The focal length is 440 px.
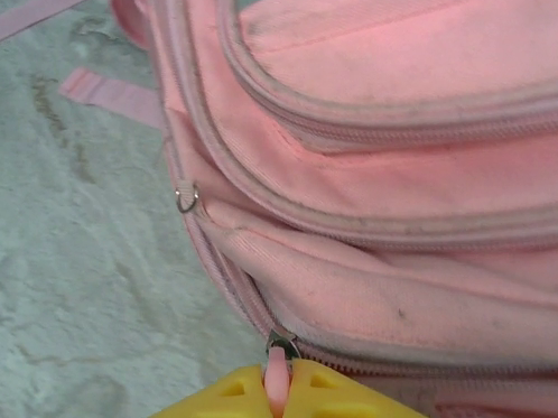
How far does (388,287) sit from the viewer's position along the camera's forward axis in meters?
0.126

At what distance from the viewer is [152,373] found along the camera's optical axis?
191mm

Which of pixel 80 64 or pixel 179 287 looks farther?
pixel 80 64

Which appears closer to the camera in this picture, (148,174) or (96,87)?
(148,174)

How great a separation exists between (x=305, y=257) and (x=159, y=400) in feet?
0.350

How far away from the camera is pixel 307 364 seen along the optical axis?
89 mm

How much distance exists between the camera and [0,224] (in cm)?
25.0

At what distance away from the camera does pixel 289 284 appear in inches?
5.05

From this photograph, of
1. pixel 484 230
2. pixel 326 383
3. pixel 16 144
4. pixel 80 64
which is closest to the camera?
pixel 326 383

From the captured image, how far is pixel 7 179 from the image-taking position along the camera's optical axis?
0.267 m

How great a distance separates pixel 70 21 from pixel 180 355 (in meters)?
0.286

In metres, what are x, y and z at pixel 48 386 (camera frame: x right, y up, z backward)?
(-0.107, -0.082, -0.196)

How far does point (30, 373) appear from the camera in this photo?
0.658 feet

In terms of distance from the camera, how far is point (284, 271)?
0.422 ft

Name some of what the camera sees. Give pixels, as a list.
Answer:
- small metal ring (186,196)

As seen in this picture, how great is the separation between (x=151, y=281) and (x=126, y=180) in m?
0.068

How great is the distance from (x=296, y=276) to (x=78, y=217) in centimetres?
16.5

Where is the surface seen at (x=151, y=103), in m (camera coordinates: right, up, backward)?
(-0.081, 0.067, -0.279)
